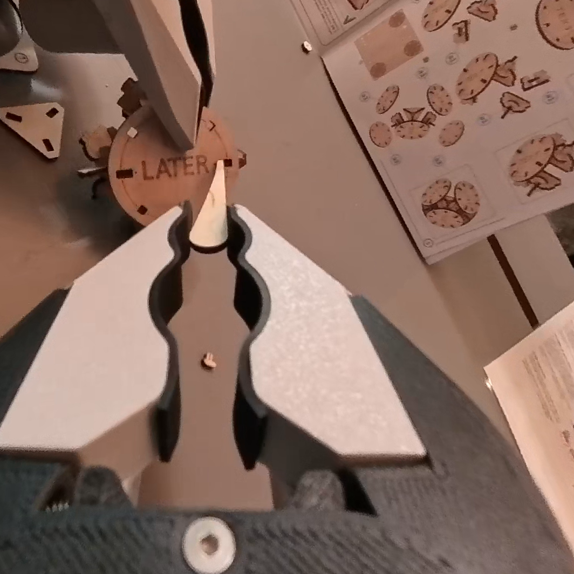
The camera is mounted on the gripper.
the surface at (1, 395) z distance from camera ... 6.6 cm
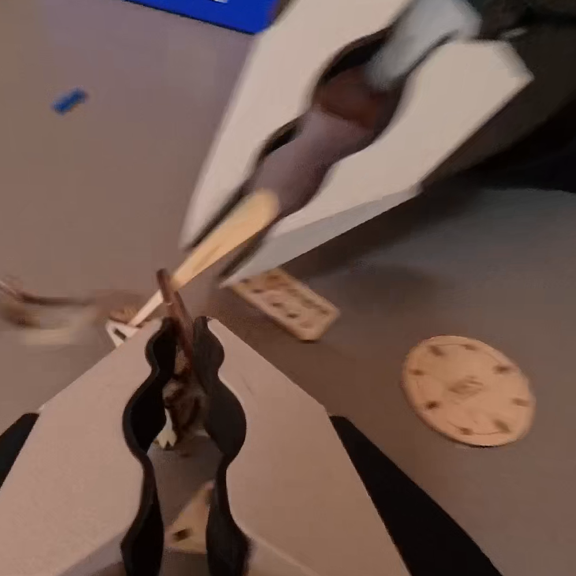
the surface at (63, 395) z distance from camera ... 9.1 cm
